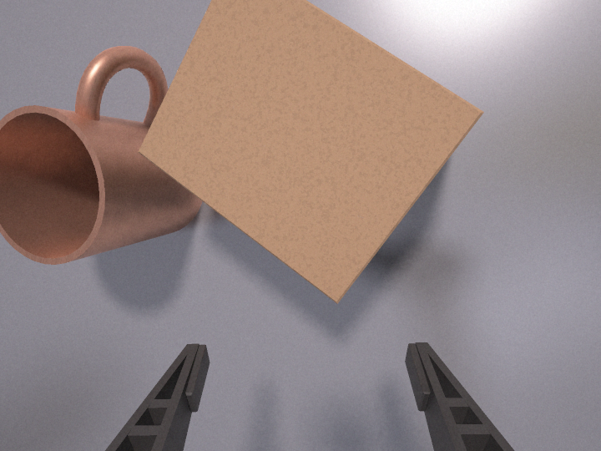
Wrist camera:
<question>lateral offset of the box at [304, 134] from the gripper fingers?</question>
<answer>left 0.1 cm</answer>
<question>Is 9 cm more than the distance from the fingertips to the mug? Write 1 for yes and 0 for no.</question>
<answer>0</answer>
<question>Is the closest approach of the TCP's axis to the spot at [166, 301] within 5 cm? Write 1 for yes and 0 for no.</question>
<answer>0</answer>
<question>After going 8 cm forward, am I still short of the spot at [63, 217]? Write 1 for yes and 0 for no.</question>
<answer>1</answer>
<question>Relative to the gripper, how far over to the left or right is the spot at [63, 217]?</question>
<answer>left 13.5 cm</answer>
